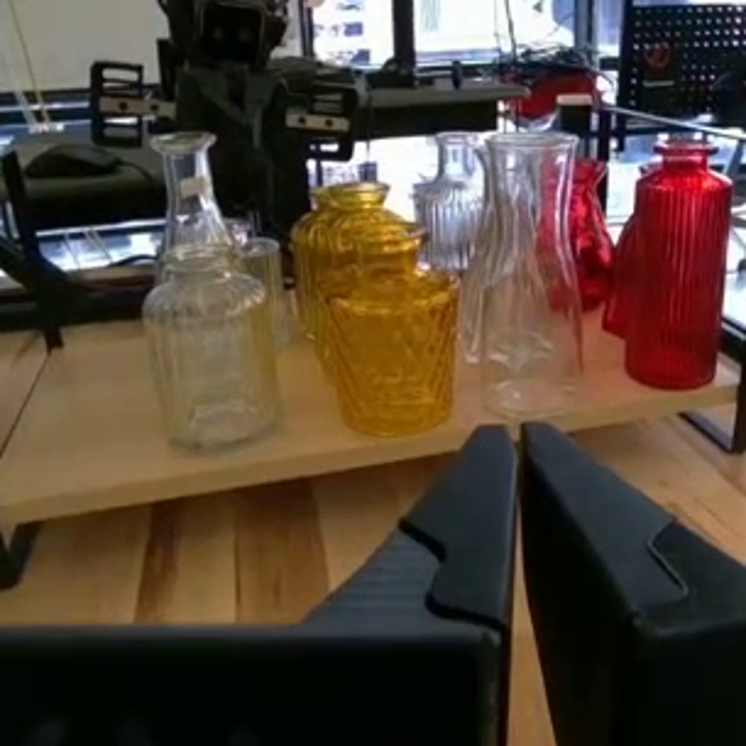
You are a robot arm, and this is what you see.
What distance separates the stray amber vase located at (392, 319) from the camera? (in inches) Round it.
15
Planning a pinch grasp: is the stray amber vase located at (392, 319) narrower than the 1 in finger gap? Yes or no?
No
